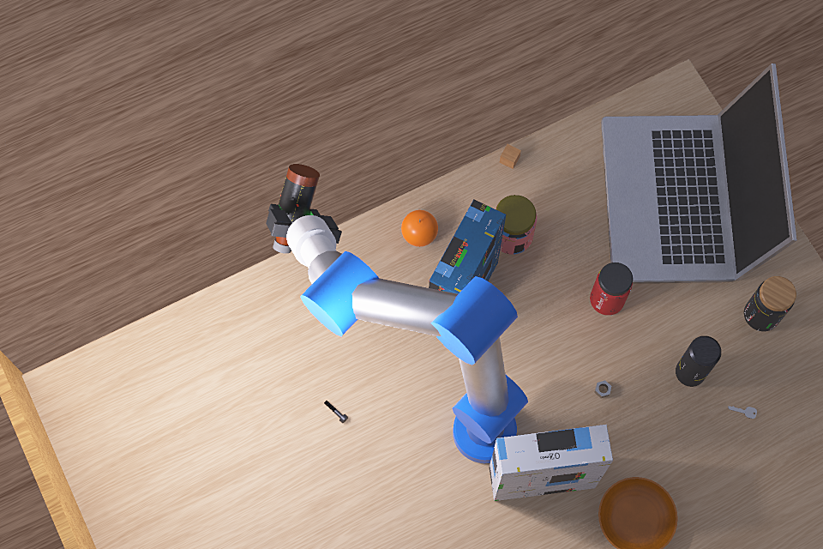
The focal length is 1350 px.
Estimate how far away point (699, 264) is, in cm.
240.7
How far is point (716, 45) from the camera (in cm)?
331.6
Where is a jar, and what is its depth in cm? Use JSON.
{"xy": [517, 223], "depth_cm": 233.4}
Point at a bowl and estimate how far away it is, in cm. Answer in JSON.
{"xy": [638, 515], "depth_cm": 226.2}
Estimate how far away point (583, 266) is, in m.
2.419
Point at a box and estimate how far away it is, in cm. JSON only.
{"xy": [471, 250], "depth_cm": 218.5}
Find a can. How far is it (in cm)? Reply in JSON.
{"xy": [698, 360], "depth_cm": 221.9}
